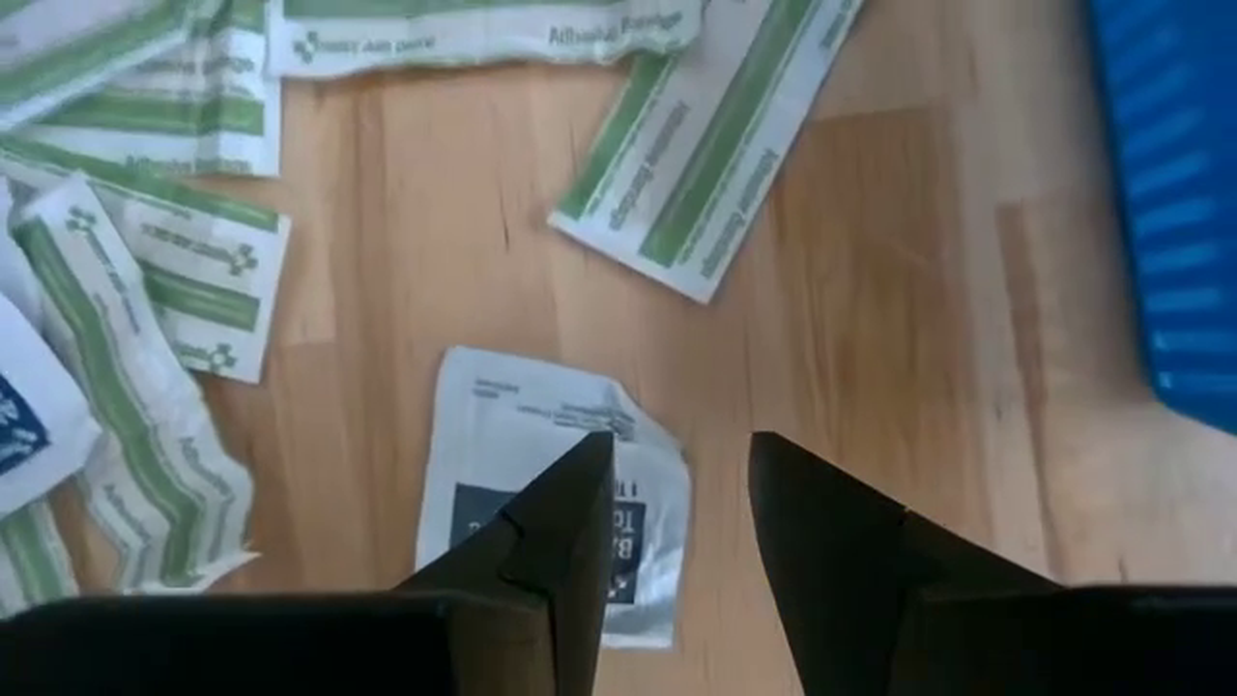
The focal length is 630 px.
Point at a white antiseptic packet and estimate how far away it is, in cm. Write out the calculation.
Position in the image: (337, 37)
Edge pixels: (271, 39), (692, 39)
Apparent size = 692 - 271 = 421 px
Physical size ≈ 8.6 cm
Distance from the camera = focal length × physical size / apparent size = 630 × 8.6 / 421 = 12.9 cm
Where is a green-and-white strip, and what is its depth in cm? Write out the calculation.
Position in the image: (660, 205)
Edge pixels: (635, 75), (784, 154)
Apparent size = √((784 - 635)² + (154 - 75)²) = 169 px
Physical size ≈ 3.4 cm
Distance from the camera = focal length × physical size / apparent size = 630 × 3.4 / 169 = 12.7 cm
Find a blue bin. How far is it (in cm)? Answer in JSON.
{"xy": [1166, 39], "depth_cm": 10.0}
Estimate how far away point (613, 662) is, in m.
0.122
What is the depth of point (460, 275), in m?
0.126
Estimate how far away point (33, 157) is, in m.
0.125
